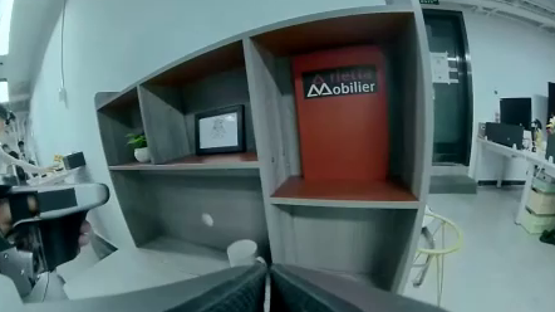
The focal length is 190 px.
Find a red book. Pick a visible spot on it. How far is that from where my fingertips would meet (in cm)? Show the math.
Where the fingertips would meet: at (256, 261), depth ≈ 10.7 cm
Red book: at (339, 118), depth ≈ 33.4 cm
Ahead = object depth - fingertip depth = 33.4 - 10.7 = 22.7 cm
Right of the fingertips ≈ 14.0 cm
Down from the fingertips ≈ -15.2 cm
Total distance = √(ahead² + right² + down²) = √(22.7² + 14.0² + (-15.2)²) = 30.7 cm
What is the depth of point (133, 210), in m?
0.663
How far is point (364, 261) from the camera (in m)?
0.446
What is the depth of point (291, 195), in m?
0.334
